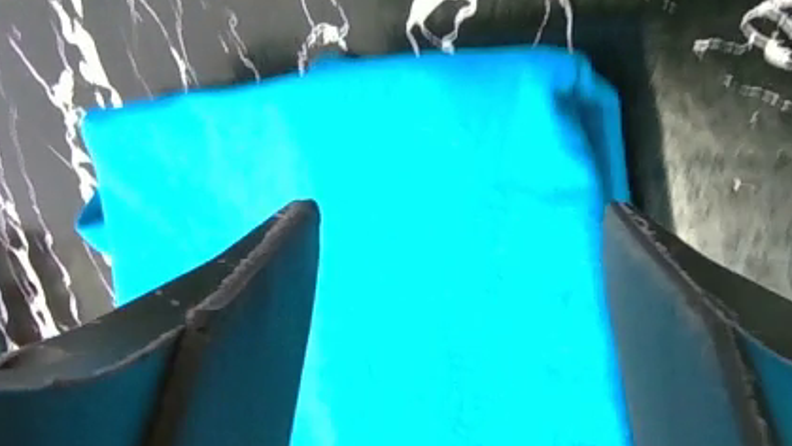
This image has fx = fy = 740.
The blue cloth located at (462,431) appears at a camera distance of 0.223 metres.
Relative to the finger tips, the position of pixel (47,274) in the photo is lower.
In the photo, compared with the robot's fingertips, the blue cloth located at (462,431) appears lower.
